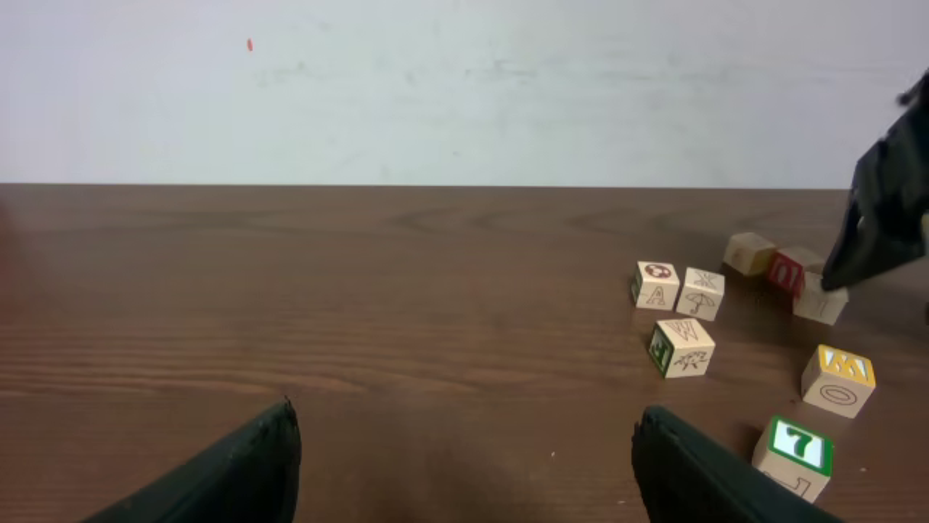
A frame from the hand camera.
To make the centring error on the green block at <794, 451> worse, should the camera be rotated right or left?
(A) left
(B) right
(A) left
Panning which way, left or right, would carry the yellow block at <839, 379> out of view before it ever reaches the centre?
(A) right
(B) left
(B) left
